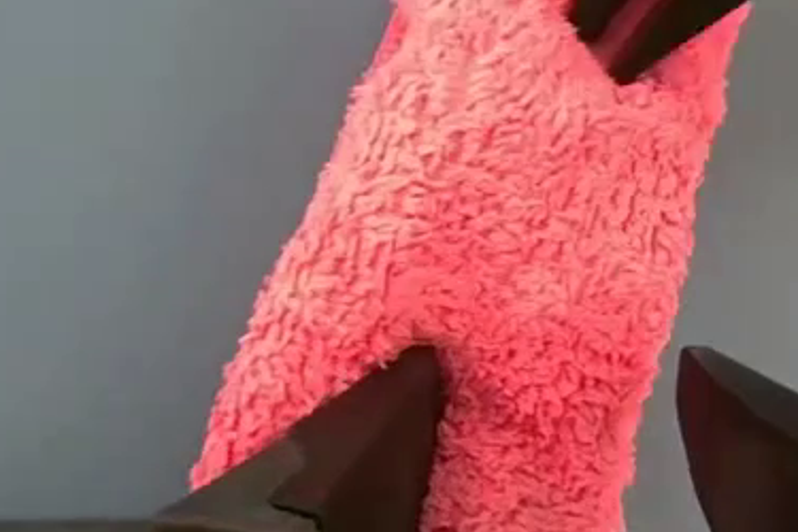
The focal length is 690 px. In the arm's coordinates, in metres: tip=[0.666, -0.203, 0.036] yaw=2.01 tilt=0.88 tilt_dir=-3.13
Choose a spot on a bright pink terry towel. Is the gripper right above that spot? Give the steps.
Bright pink terry towel: pixel (490, 243)
Where the gripper would land: (552, 382)
Offset right in the picture ≈ -0.014 m
Offset up in the picture ≈ 0.020 m
Picture right, in the arm's axes = (cos(yaw), sin(yaw)) = (cos(2.01), sin(2.01)) = (-0.425, 0.905)
Picture up, in the arm's axes = (-sin(yaw), cos(yaw)) = (-0.905, -0.425)
Move = offset right × picture right + offset up × picture up = -0.014 × (-0.425, 0.905) + 0.020 × (-0.905, -0.425) = (-0.012, -0.021) m
Target = tip + move = (0.666, -0.203) + (-0.012, -0.021) = (0.654, -0.224) m
Length of the move = √((-0.012)² + (-0.021)²) = 0.024 m
Lined up (within 0.02 m)? 0.024 ≥ 0.02, so no
